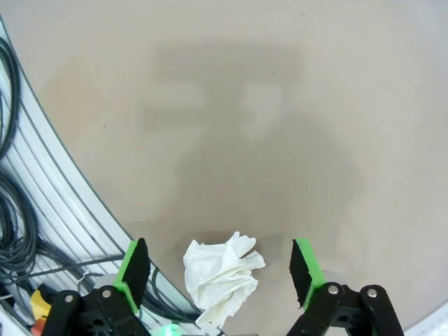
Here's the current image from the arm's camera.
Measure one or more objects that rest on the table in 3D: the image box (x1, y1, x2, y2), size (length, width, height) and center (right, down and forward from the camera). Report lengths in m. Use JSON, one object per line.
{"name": "crumpled white tissue", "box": [183, 232, 265, 328], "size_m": [0.041, 0.040, 0.043], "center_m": [0.000, 0.059, 0.137]}

